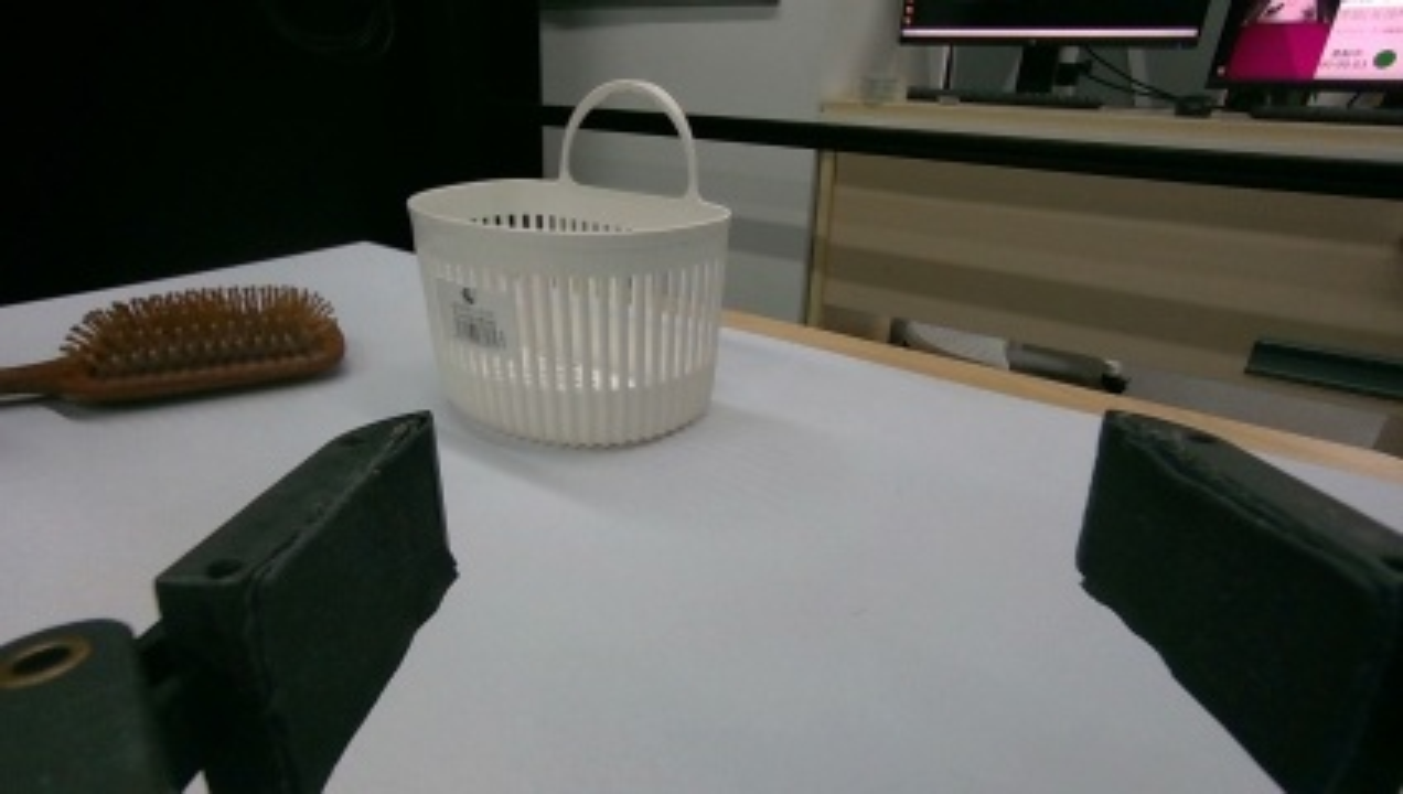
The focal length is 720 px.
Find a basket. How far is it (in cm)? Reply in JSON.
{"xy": [570, 272], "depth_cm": 29.0}
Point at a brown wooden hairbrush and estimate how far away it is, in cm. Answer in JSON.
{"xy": [196, 339], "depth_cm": 38.3}
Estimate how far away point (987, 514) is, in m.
0.291
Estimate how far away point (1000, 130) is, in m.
1.178
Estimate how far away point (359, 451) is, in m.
0.080
